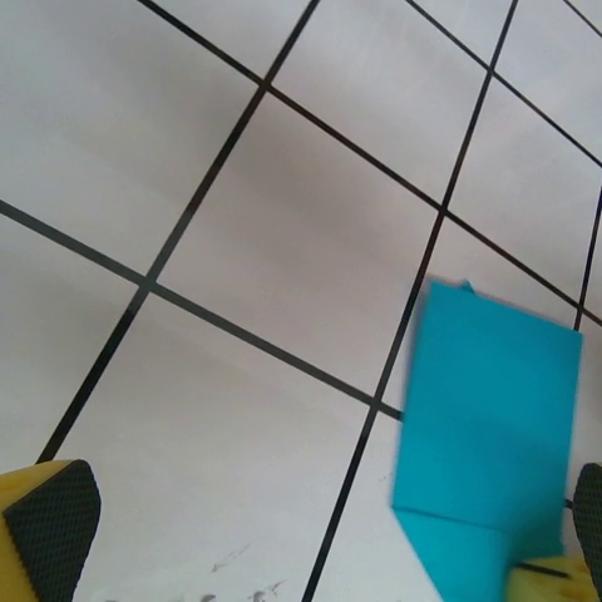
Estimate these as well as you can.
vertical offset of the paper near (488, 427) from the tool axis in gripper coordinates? down: 7.8 centimetres
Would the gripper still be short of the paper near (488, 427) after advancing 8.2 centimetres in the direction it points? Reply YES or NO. YES
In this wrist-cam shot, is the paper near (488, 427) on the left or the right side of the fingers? right
